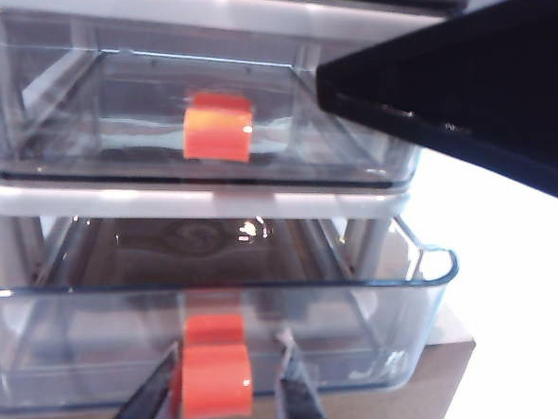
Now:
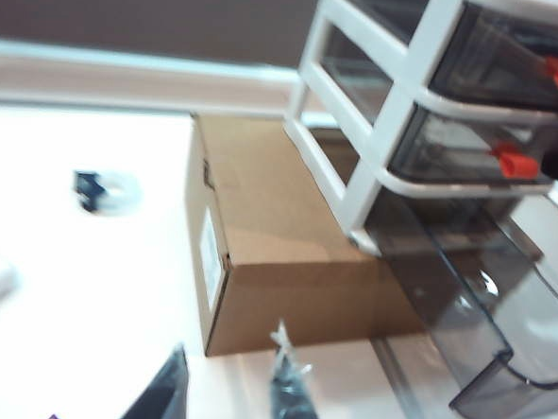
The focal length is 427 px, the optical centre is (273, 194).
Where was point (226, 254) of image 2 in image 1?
out of view
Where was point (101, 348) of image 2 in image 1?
out of view
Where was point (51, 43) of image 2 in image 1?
out of view
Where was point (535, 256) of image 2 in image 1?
[447, 347]
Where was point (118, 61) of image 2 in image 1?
hidden
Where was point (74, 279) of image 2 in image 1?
out of view
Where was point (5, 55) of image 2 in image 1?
out of view
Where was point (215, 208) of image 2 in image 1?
out of view
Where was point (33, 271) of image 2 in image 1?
out of view
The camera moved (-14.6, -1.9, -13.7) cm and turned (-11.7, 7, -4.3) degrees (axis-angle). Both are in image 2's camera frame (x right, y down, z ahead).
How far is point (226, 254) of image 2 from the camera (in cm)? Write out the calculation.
In image 1: out of view, so can't triangulate
Depth ≈ 24.1 cm
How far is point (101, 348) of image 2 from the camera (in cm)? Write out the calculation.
In image 1: out of view, so can't triangulate
Depth ≈ 27.3 cm
